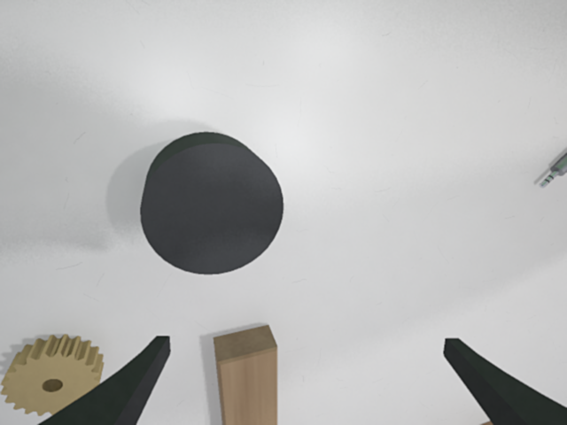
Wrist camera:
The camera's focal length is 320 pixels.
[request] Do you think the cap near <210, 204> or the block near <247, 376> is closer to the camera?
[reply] cap
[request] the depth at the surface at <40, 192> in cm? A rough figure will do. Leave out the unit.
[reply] 12
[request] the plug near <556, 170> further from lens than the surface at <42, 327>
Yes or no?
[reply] yes
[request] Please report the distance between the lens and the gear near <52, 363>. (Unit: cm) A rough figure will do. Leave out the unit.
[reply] 14
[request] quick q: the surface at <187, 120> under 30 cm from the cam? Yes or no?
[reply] yes
